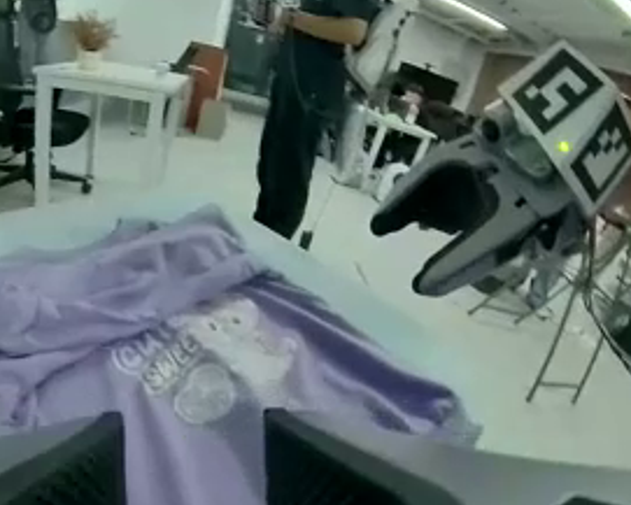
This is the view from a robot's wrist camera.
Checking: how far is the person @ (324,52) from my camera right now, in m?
about 1.199 m
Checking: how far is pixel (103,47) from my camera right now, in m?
about 1.178 m
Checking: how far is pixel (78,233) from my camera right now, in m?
about 0.400 m
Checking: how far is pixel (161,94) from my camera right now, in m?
about 1.204 m
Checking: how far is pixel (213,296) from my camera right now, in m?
about 0.402 m
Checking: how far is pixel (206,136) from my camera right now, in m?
about 3.657 m
